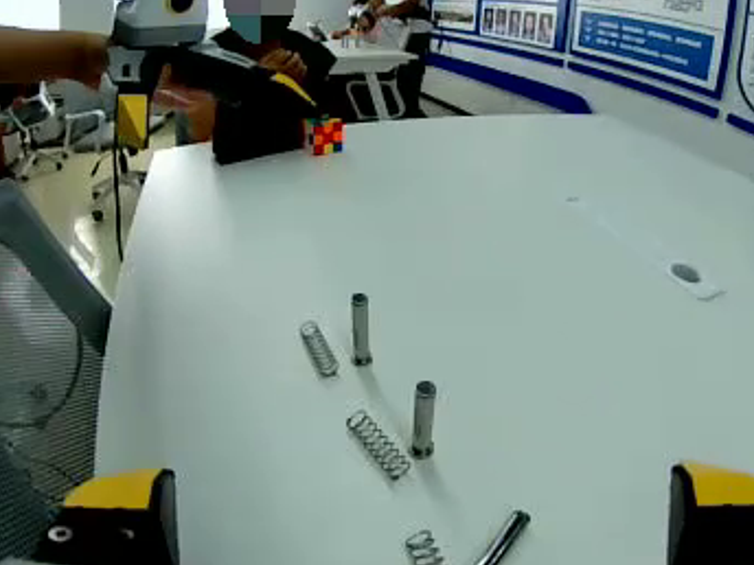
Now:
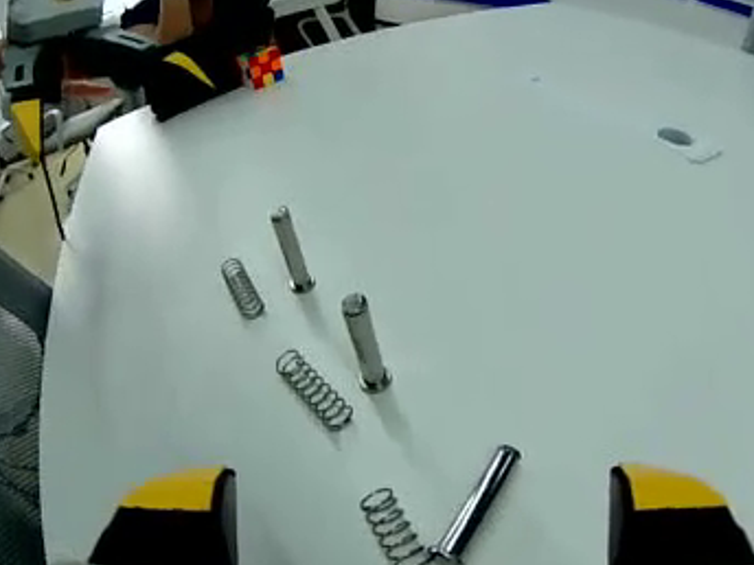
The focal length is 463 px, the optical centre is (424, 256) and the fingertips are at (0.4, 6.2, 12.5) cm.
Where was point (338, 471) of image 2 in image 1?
[392, 513]
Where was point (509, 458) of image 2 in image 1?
[521, 521]
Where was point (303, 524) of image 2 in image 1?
[358, 551]
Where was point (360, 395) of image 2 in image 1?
[409, 457]
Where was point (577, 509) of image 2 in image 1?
[579, 564]
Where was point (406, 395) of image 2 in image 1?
[447, 462]
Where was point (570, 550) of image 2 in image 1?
out of view
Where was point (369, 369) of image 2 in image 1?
[421, 439]
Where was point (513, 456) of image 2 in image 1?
[525, 519]
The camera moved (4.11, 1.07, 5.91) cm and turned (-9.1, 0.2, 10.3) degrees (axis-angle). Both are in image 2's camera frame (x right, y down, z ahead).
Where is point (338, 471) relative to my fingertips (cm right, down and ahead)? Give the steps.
In image 1: (392, 513)
Lens distortion: too large to triangulate
Depth by eye ~ 19.2 cm
Right of the camera ~ -3.9 cm
Down from the camera ~ 9.8 cm
From the fingertips = (right, down, depth) - fingertips = (-3.9, 9.8, 19.2) - (0.4, 6.2, 12.5) = (-4.3, 3.6, 6.7) cm
If I closed now, would that point be between the fingertips? no
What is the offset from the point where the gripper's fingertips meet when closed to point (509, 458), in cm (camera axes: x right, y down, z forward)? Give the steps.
In image 1: (521, 521)
Lens distortion: too large to triangulate
Depth by eye ~ 18.4 cm
Right of the camera ~ 3.7 cm
Down from the camera ~ 8.7 cm
From the fingertips = (right, down, depth) - fingertips = (3.7, 8.7, 18.4) - (0.4, 6.2, 12.5) = (3.3, 2.5, 5.9) cm
If I closed now, would that point be between the fingertips? no
